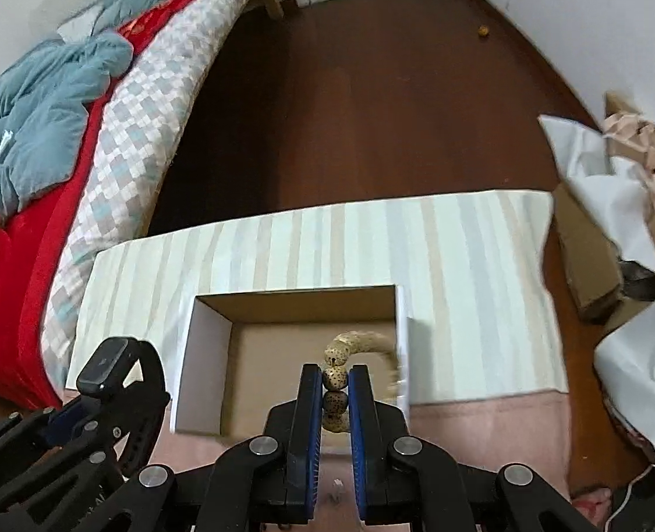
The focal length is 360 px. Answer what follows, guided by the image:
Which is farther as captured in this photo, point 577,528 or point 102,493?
point 102,493

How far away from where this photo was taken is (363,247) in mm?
360

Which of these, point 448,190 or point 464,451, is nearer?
point 464,451

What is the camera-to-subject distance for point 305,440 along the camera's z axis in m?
0.081

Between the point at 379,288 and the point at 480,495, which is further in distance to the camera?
the point at 379,288

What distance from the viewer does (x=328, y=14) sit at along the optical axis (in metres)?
1.613

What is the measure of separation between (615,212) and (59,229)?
0.983 m

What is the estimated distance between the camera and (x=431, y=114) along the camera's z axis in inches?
41.53

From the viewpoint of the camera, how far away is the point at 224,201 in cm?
108.7

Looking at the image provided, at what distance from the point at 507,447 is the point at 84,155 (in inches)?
30.78

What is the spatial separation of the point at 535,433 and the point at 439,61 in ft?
4.438

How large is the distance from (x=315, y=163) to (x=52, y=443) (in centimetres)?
102.9

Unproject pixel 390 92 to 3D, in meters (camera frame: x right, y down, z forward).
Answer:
(0.220, -0.612, 1.149)

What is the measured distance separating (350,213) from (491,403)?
238 millimetres

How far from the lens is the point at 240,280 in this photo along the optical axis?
1.244 ft

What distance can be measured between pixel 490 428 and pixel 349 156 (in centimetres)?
92.0

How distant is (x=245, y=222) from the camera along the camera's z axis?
41.4 centimetres

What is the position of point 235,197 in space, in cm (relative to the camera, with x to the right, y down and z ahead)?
(-28.7, -21.6, 108.4)

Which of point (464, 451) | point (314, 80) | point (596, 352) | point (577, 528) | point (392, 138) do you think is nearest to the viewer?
point (577, 528)

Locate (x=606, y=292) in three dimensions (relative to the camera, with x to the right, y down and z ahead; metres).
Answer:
(0.512, 0.042, 0.513)

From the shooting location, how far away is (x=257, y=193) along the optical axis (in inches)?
41.88

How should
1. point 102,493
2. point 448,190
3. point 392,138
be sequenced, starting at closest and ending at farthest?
point 102,493 < point 448,190 < point 392,138

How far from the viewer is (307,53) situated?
1423mm
